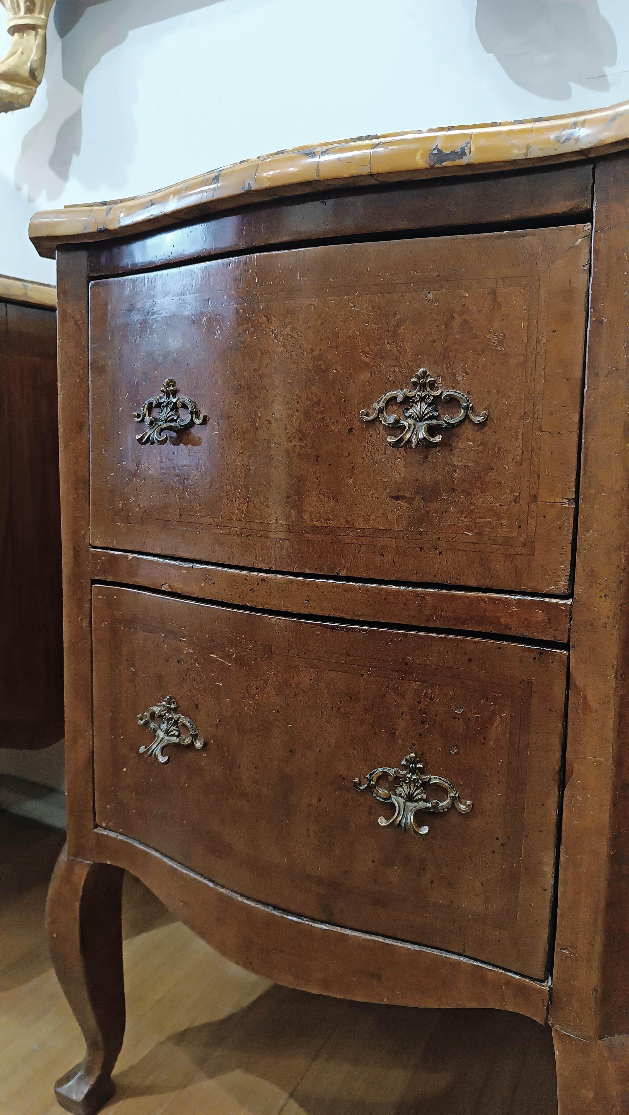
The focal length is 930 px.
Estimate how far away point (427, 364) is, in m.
0.783
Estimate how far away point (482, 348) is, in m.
0.766
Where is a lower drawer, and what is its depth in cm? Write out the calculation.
Location: (317, 754)
Endpoints: (96, 680), (554, 844)
Apparent size = √((554 - 96)² + (844 - 680)²) = 486 px
Physical size ≈ 45.0 cm
Depth = focal length · physical size / apparent size = 930 · 45.0 / 486 = 86.1 cm
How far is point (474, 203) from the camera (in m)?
0.762
